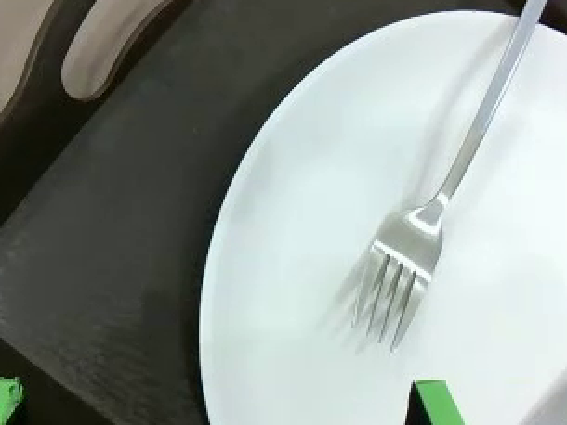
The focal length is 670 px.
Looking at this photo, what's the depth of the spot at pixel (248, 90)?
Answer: 0.257 m.
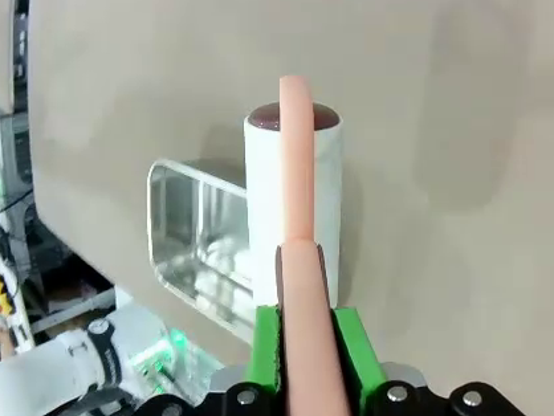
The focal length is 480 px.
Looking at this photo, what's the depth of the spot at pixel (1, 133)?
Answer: 1.529 m.
